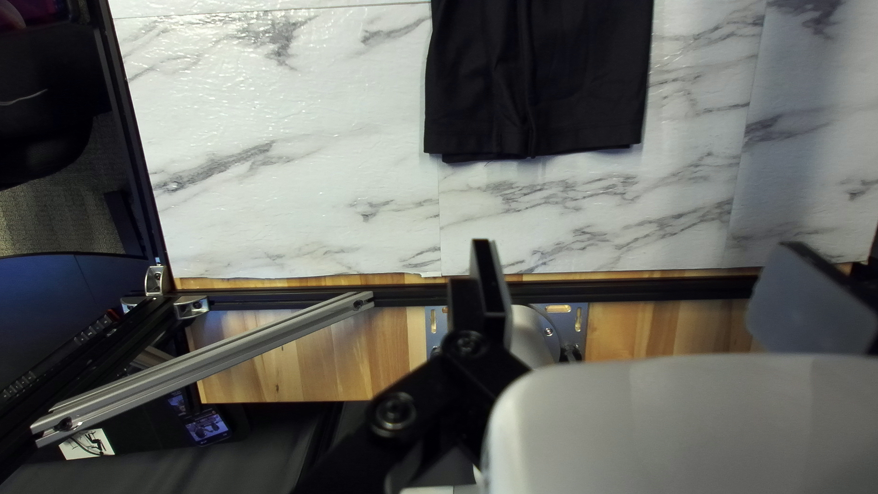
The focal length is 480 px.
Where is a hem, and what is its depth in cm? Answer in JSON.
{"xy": [539, 147], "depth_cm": 48.1}
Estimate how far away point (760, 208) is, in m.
0.505
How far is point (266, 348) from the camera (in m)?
0.465
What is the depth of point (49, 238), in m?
1.523
